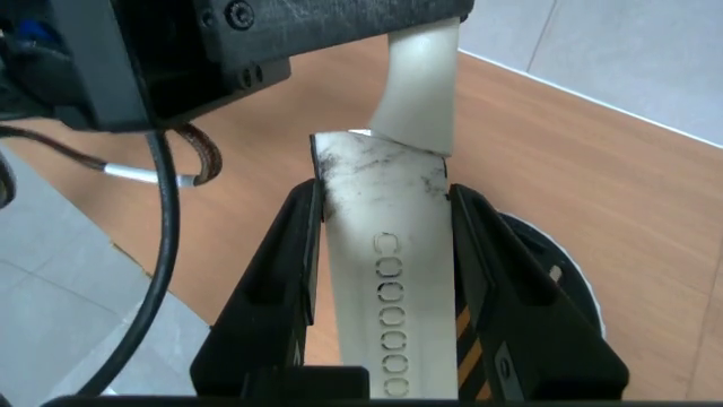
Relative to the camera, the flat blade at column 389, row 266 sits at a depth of 125mm.
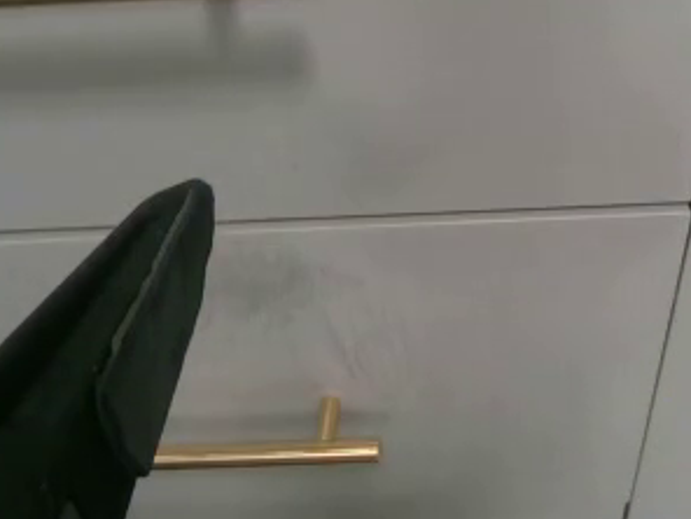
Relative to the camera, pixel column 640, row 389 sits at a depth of 328mm.
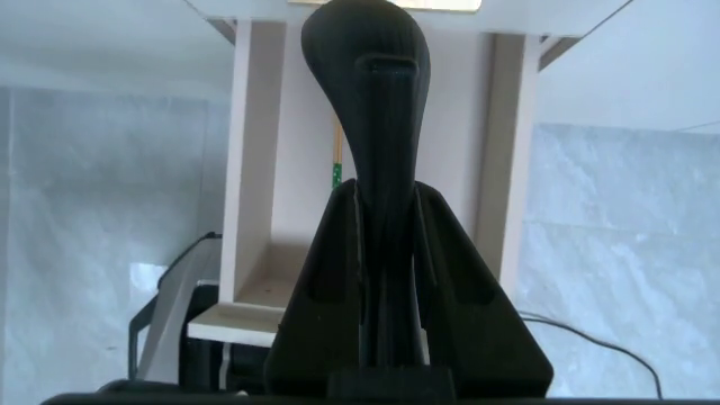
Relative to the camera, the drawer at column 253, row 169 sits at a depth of 492mm.
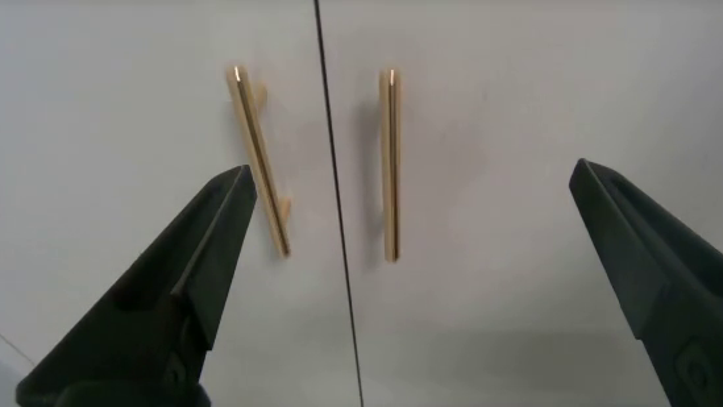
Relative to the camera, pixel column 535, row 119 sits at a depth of 234mm.
